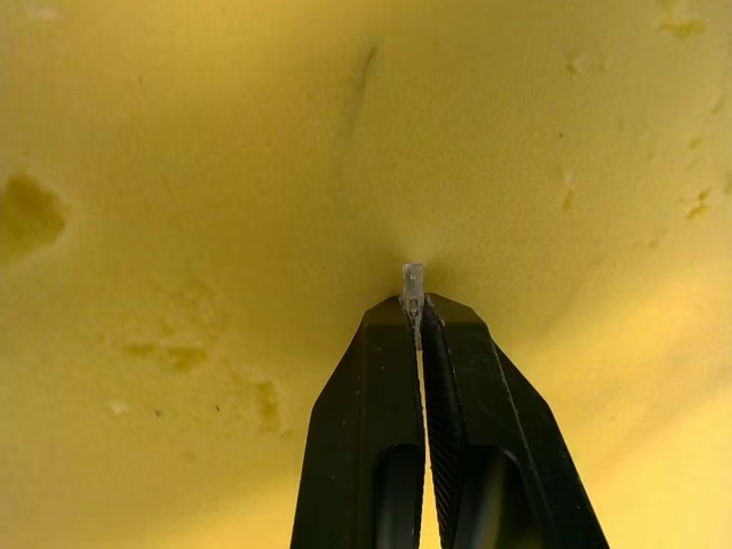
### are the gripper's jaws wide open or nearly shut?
the jaws are nearly shut.

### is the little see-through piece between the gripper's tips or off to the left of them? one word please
between

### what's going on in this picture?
a black two-fingered gripper is holding a tiny clear, pale piece in its tips in front of a scuffed yellow surface.

### The surface at <132, 150> and the point near <412, 280>: distance, in centimetres?
6 centimeters.

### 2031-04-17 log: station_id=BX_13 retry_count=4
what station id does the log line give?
the station id is BX_13.

### At what distance from the camera does the surface at <167, 279> appear, in centimetres?
8 centimeters.

### Quick one: depth of the point near <412, 280>, in centimetres?
10 centimeters.

